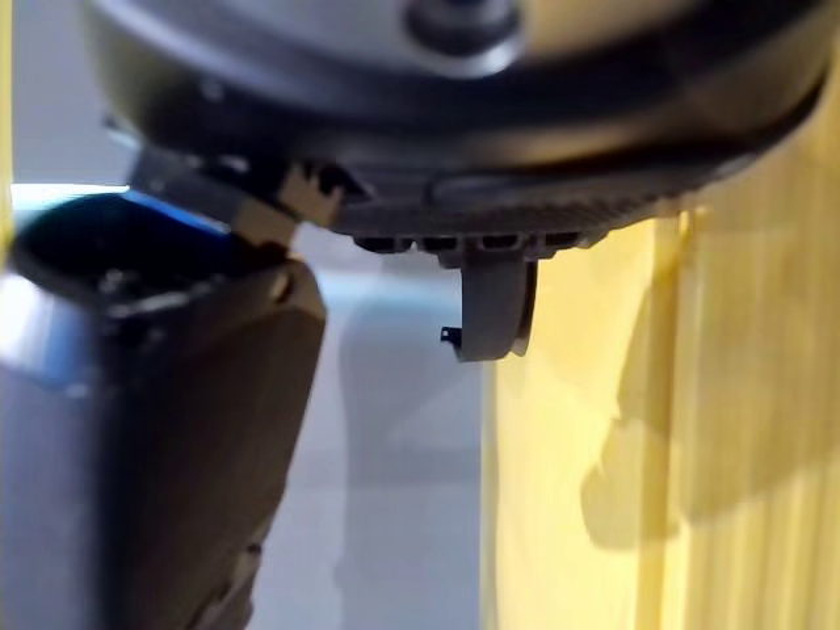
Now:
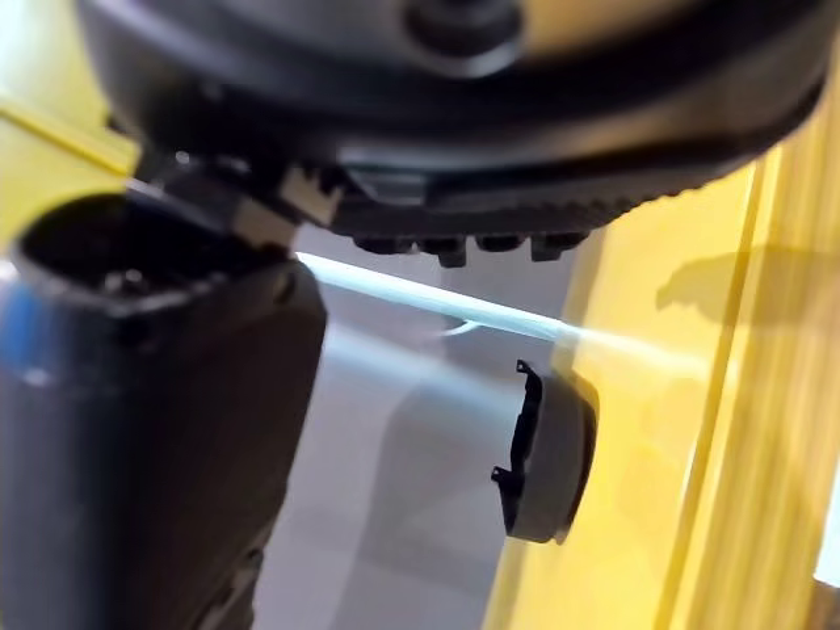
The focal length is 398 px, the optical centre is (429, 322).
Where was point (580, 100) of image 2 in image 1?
on the gripper
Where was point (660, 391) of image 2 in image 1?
hidden
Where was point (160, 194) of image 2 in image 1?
moved
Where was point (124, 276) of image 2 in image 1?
on the gripper
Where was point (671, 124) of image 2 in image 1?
on the gripper
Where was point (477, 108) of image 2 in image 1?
on the gripper
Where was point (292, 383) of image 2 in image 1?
on the gripper
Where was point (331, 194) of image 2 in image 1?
on the gripper
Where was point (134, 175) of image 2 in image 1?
on the gripper
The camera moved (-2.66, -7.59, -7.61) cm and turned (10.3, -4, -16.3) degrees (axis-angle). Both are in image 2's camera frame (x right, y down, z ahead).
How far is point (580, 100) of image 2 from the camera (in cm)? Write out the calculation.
Same point in image 1: it moves with the camera, so can't triangulate
Depth ≈ 4.6 cm
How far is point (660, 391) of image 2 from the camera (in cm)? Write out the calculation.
Same point in image 1: hidden, so can't triangulate
Depth ≈ 21.0 cm
